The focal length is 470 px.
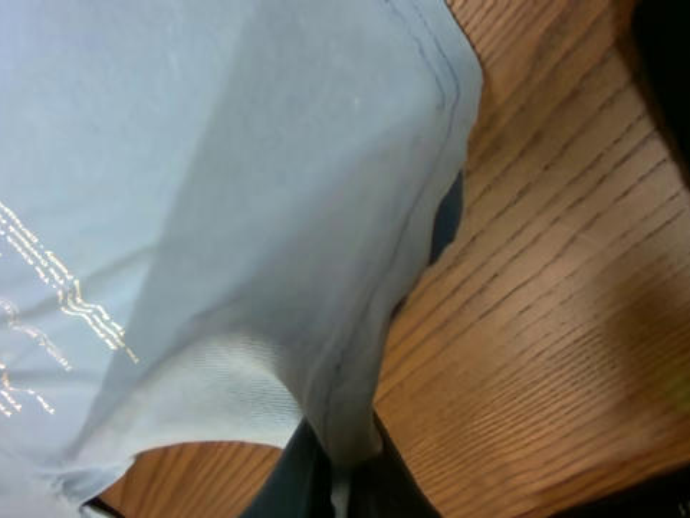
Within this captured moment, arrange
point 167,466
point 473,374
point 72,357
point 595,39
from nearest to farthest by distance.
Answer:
point 595,39 < point 473,374 < point 72,357 < point 167,466

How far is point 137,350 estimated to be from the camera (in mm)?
294

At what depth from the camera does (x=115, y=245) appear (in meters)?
0.26

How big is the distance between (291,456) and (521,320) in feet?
0.56

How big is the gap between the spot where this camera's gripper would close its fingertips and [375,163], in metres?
0.12

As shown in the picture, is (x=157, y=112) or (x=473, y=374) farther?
(x=473, y=374)

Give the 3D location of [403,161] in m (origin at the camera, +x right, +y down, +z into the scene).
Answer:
(0.024, -0.040, 0.192)

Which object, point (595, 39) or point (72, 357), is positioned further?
point (72, 357)

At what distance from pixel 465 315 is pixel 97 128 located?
0.648 feet

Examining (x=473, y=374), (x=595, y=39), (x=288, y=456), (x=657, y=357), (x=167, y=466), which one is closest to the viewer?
(x=288, y=456)

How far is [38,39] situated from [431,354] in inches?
9.30

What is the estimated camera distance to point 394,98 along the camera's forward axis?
0.18m

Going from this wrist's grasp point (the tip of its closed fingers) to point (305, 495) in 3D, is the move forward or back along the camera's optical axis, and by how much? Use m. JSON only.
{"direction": "back", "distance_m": 0.036}

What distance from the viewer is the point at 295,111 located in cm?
19.2

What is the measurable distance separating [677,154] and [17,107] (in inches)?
11.39

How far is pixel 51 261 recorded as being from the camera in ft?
0.90

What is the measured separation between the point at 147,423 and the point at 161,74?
24.0cm

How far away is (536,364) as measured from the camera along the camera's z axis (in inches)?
8.86

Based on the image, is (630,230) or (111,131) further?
(111,131)

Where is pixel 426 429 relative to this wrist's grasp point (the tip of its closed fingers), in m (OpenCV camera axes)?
(0.047, 0.062, 0.170)

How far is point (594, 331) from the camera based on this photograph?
20.9 centimetres

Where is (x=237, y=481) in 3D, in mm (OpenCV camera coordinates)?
(-79, 164, 342)

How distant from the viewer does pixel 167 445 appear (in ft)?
1.11

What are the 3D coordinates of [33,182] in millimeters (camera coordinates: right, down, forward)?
(-167, -41, 247)

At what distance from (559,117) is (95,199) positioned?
22.3cm

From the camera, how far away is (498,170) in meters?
0.18

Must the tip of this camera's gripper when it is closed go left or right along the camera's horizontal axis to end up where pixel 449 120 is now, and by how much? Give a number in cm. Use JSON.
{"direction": "right", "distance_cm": 4.1}
